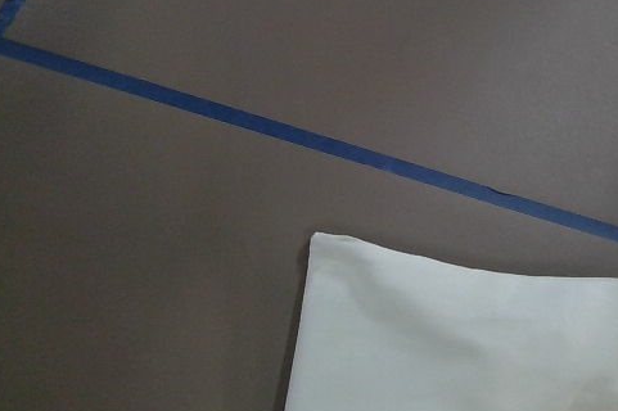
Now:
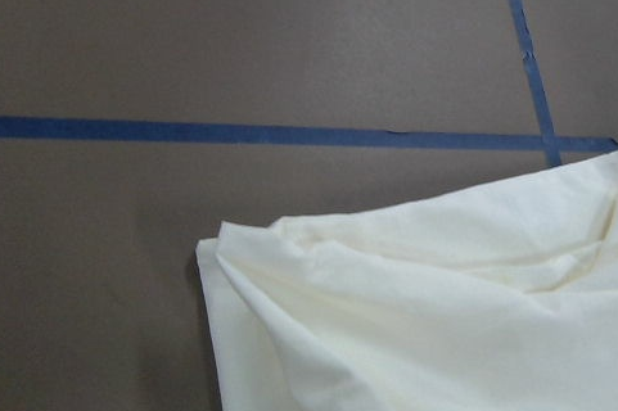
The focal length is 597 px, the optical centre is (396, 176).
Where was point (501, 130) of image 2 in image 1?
[596, 215]
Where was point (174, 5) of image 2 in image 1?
[353, 47]
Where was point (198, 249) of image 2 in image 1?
[312, 238]
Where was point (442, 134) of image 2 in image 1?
[539, 204]
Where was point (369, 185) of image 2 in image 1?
[461, 228]
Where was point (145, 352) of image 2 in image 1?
[252, 300]
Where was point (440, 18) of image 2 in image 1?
[570, 104]
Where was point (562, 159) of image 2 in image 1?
out of view
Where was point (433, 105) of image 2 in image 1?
[539, 177]
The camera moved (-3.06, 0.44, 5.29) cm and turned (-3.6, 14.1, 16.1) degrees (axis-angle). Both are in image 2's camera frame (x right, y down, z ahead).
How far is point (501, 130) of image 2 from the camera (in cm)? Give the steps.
In image 1: (596, 215)
Lens distortion: small
With the camera's turn undone = (596, 215) rotated by (3.6, -14.1, -16.1) degrees = (442, 143)
Shift in x = 442 - 501 = -59 px
Pixels from centre = 442 - 396 = 46 px
Depth = (focal length · move right - pixels from centre · move ahead) / shift = (597 · (-3.06) - 46 · 5.29) / (-59) = (-1826.82 - 243.34) / (-59) = -2070.16 / (-59) = 35.1 cm
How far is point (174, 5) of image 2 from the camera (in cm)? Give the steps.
In image 1: (353, 47)
Lens distortion: small
With the camera's turn undone = (353, 47) rotated by (3.6, -14.1, -16.1) degrees = (156, 39)
Shift in y = 39 - 5 = 34 px
Pixels from centre = 39 - 176 = -137 px
Depth = (focal length · move down - pixels from centre · move ahead) / shift = (597 · 0.44 - (-137) · 5.29) / 34 = (262.68 - (-724.73)) / 34 = 987.41 / 34 = 29.0 cm
